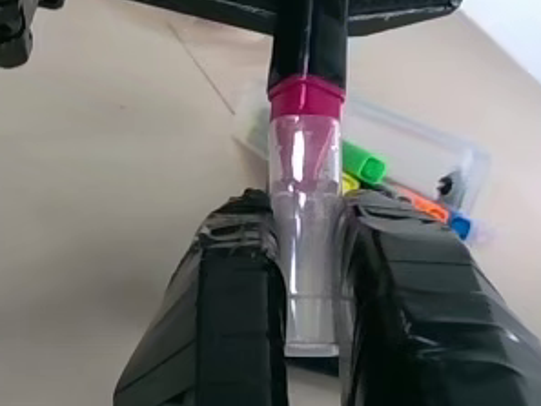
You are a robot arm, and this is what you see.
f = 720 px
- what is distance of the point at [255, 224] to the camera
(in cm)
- 9.2 cm.
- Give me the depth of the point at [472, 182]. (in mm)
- 462 mm.
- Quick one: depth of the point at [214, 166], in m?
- 0.361 m.
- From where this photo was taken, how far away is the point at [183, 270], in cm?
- 8.2 cm.
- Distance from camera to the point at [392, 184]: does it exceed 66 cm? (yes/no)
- No.
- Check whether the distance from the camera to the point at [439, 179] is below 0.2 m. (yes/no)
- No.
